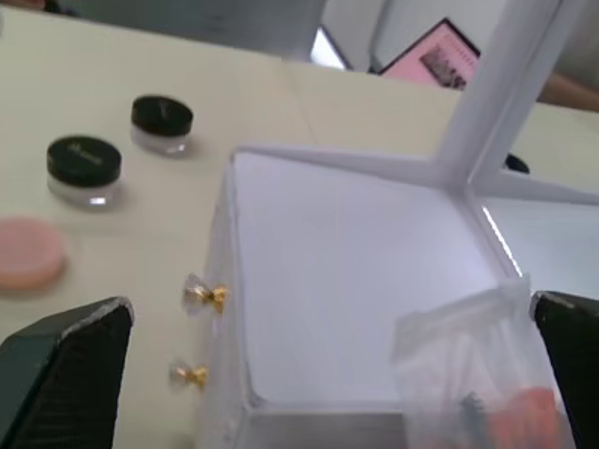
Measured from the camera, the spot at 295,371 is 19 cm away.
The camera's distance to the spot at 584,122 is greater than its distance to the spot at 23,345 by 83 cm.
Seen from the camera, the spot at 145,175 lies at a depth of 47 cm.
The scene depth at the spot at 503,177 is 33 cm.
As for the spot at 468,282 and the spot at 589,395, the farther away is the spot at 468,282.
The real-world distance between the spot at 589,395 and the spot at 23,345 is approximately 8 cm.
